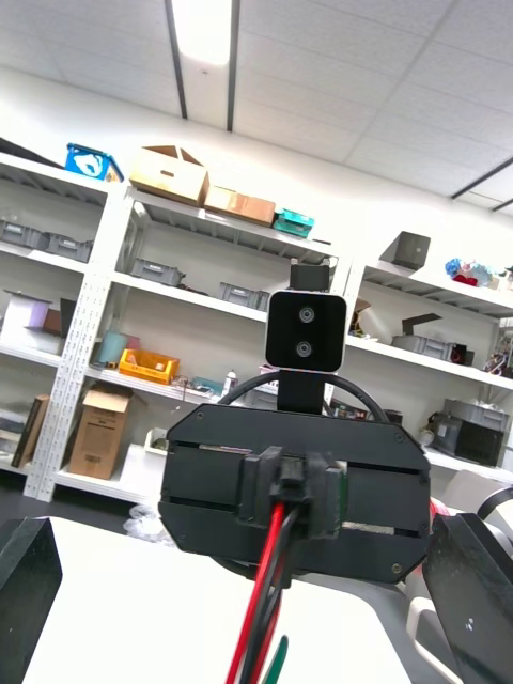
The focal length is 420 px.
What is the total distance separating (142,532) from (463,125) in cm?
257.2

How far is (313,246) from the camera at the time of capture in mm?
2199

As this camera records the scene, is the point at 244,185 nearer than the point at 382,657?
No

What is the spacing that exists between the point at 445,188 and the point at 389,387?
54.40 inches

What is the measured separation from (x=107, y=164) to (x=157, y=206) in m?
0.356

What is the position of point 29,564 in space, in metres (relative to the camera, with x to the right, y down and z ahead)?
(-0.047, 0.047, 0.087)

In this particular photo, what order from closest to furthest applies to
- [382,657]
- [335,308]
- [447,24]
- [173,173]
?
[335,308], [382,657], [447,24], [173,173]

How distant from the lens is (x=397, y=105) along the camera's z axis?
84.47 inches

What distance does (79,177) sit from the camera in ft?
6.955

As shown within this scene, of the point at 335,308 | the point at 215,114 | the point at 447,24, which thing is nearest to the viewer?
the point at 335,308

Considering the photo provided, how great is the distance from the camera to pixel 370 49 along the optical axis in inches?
73.17

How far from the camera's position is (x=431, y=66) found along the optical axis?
6.132 ft

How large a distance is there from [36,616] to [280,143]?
2.977m

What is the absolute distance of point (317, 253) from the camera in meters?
2.261

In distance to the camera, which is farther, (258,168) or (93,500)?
(258,168)

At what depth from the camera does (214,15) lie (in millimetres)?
1853

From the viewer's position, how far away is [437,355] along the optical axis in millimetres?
2437

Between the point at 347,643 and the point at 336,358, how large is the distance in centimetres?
73.0

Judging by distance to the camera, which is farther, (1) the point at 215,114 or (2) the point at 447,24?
(1) the point at 215,114

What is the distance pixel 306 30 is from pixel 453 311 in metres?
1.848

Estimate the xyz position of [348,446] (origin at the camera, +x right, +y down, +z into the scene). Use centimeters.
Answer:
(4.3, 4.8, 18.9)

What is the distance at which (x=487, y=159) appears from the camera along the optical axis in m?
2.397

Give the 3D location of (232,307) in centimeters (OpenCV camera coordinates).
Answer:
(-10.5, -17.2, 217.4)
